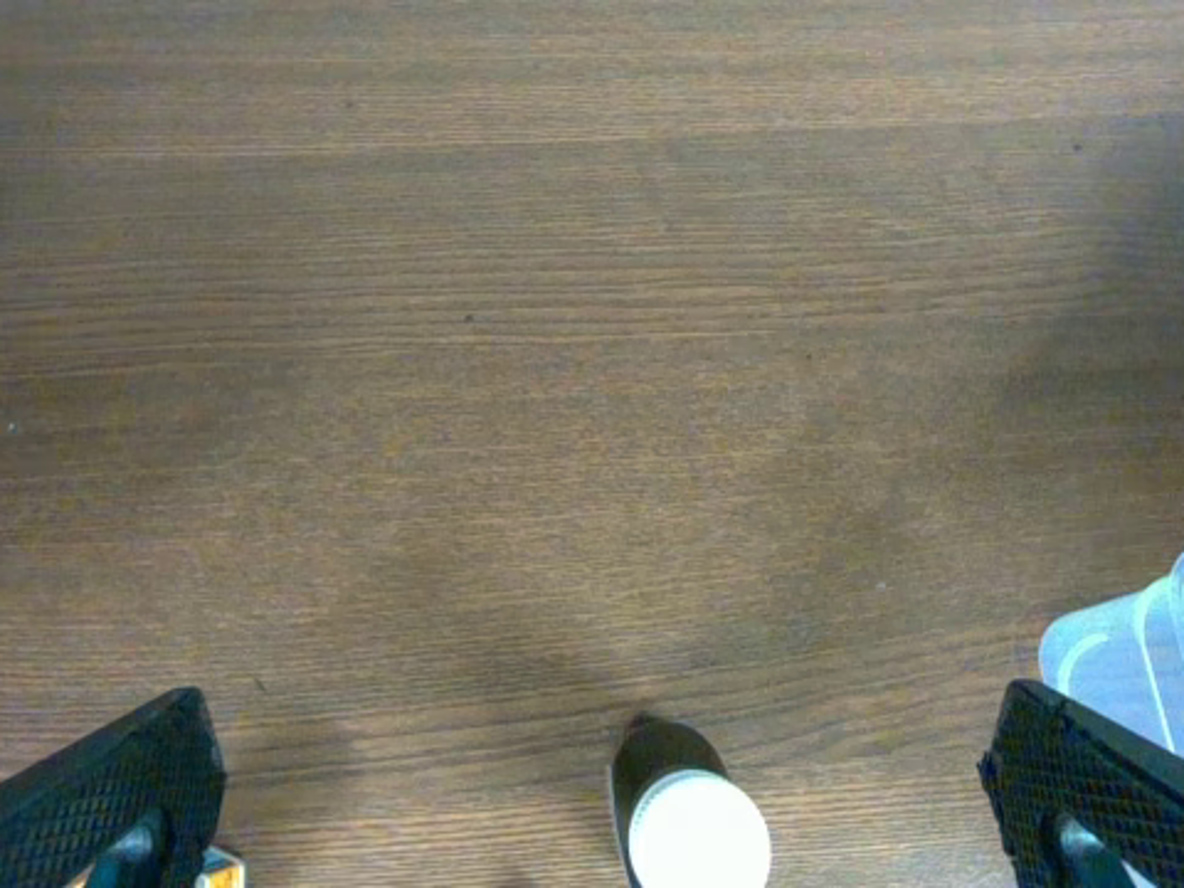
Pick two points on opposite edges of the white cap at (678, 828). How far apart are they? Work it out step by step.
Real span ≈ 3.0 cm
Opposite edges: (630, 828), (765, 828)
Span in the image = 765 - 630 = 135 px
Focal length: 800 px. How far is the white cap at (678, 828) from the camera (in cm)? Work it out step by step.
Distance = focal length · real span / span in the image = 800 · 3.0 / 135 = 17.8 cm
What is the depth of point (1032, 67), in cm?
39.6
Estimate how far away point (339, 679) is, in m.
0.289
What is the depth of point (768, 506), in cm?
31.5
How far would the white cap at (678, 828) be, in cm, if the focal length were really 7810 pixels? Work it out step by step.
Distance = focal length · real span / span in the image = 7810 · 3.0 / 135 = 173.6 cm
